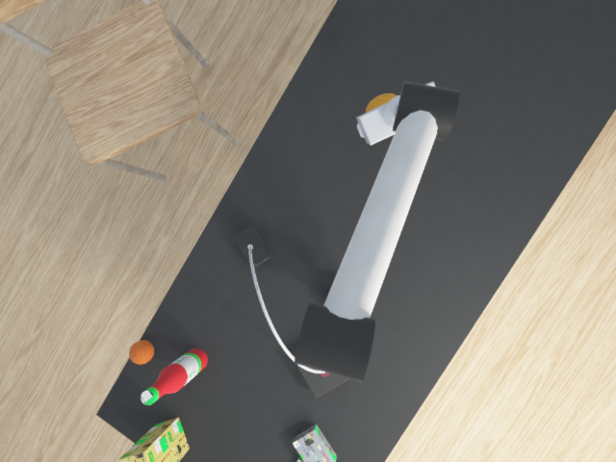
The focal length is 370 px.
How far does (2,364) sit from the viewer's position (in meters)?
1.777

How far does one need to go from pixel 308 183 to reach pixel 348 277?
57.8 cm

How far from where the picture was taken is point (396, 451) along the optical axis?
152.3 cm

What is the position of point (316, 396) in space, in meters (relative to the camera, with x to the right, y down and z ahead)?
(0.020, 0.404, 0.903)

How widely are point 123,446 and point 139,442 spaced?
3.291ft

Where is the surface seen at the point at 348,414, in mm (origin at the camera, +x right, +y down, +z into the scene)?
(103, 461, 928)

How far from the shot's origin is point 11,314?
177.1 centimetres

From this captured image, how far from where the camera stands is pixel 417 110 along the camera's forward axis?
0.469 metres

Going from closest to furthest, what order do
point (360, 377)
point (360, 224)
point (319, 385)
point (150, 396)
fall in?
point (360, 377)
point (360, 224)
point (150, 396)
point (319, 385)

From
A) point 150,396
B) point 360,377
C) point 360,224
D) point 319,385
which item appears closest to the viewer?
point 360,377

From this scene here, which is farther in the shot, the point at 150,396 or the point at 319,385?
the point at 319,385

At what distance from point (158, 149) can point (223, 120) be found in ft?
1.084

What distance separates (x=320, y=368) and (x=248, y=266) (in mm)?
617

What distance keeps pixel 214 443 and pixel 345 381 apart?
15.72 inches

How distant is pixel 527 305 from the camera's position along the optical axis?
57.29 inches

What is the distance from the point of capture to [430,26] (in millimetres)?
904

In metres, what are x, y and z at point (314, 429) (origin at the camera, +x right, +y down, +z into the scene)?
(0.015, 0.492, 0.913)

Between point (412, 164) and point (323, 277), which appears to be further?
point (323, 277)

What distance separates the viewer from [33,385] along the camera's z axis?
175.4 cm

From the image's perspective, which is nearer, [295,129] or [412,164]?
[412,164]

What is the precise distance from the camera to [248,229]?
93.3 cm

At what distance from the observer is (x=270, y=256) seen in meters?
0.938

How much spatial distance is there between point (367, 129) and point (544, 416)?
1.460 m
